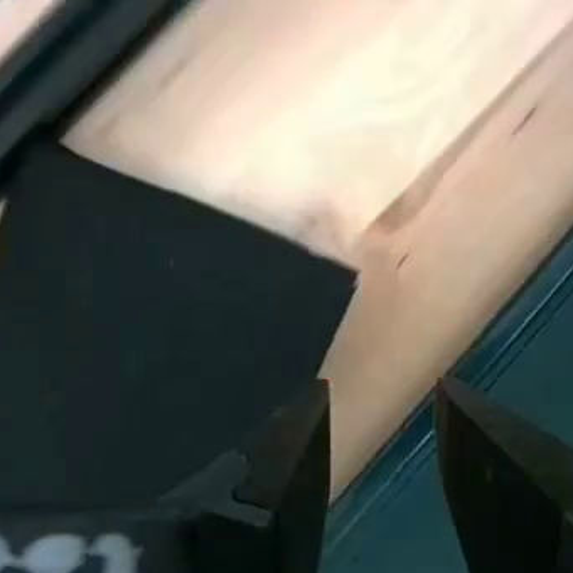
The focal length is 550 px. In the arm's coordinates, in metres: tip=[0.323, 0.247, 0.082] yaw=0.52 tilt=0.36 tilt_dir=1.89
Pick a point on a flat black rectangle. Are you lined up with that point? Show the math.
Flat black rectangle: pixel (118, 356)
Where the gripper would land: (350, 364)
Gap right in the image ≈ -0.082 m
Gap up in the image ≈ 0.004 m
Image right, in the arm's axes = (cos(yaw), sin(yaw)) = (cos(0.52), sin(0.52)) = (0.868, 0.497)
Image up, in the arm's axes = (-sin(yaw), cos(yaw)) = (-0.497, 0.868)
Move = gap right * image right + gap up * image up = -0.082 * (0.868, 0.497) + 0.004 * (-0.497, 0.868) = (-0.073, -0.037) m
Target = tip + move = (0.323, 0.247) + (-0.073, -0.037) = (0.250, 0.210) m
Distance to move = sqrt((-0.073)^2 + (-0.037)^2) = 0.082 m
Lined up (within 0.02 m)? 0.082 >= 0.02, so no
